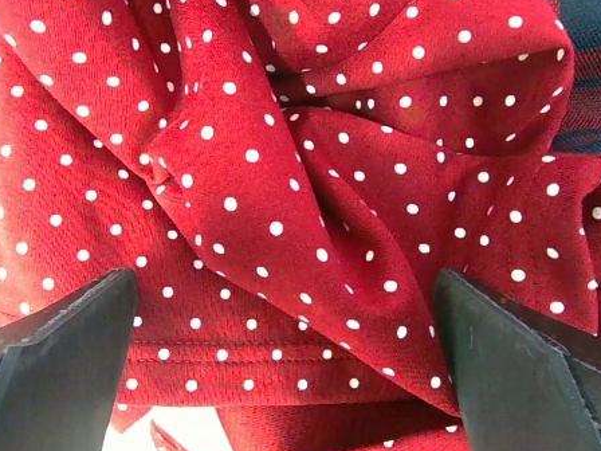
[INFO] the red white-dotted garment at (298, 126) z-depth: 14.2 centimeters.
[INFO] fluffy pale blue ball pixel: No fluffy pale blue ball in this image.
